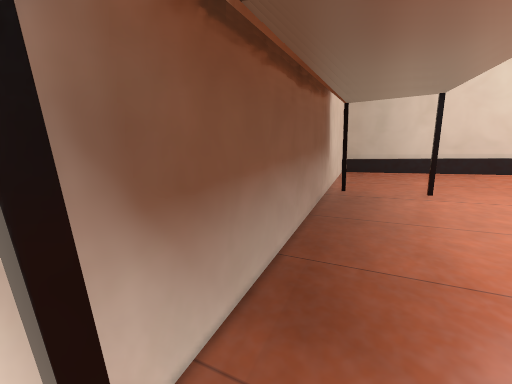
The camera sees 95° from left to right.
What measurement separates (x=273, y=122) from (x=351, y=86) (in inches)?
25.04

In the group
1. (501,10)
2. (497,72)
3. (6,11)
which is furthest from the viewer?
(497,72)

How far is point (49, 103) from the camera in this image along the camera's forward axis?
310mm

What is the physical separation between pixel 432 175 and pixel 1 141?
7.802ft

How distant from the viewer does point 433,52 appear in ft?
2.60

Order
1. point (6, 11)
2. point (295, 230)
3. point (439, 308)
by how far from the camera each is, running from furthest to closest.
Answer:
point (295, 230) > point (439, 308) > point (6, 11)

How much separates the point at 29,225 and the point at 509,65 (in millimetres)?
3799

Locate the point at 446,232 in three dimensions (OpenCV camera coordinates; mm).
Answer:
(1024, 218, 1259)

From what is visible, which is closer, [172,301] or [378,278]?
[172,301]

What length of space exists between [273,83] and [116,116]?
732 millimetres

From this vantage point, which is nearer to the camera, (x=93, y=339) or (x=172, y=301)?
(x=93, y=339)

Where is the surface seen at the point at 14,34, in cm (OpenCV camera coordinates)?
(-16.2, -10.6, 15.7)

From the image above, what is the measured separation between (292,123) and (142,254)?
3.270 ft

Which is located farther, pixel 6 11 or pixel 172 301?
pixel 172 301

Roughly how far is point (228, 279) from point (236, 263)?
0.06 meters

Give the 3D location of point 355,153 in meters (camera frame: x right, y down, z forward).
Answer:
(1.375, -0.532, 3.236)

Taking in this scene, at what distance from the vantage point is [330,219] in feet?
5.04

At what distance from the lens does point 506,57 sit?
900 millimetres

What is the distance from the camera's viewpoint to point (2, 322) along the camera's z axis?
282 millimetres

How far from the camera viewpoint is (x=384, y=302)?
774 millimetres

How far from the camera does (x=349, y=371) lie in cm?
55.8

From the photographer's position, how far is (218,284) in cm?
69.1

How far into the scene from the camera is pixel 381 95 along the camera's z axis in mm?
1726
